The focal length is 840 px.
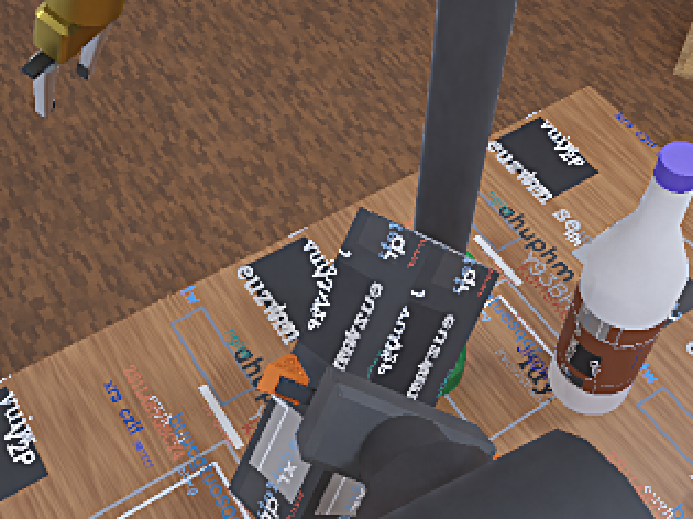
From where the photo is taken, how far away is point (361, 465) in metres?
0.39

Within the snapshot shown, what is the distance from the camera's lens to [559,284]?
0.84 metres

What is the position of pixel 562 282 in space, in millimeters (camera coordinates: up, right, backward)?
(-24, 220, -841)

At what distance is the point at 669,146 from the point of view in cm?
54.0

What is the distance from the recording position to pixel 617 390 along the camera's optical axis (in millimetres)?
716

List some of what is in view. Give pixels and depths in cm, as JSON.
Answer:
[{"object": "box", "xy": [370, 330], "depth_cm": 48.6}]

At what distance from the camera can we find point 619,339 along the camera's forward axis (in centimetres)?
64.6

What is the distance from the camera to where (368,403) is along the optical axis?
0.40 metres

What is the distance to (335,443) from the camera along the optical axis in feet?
1.32

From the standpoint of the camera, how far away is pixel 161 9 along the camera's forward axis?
7.639 ft

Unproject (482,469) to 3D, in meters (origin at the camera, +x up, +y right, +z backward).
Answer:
(-0.071, 0.047, -0.279)
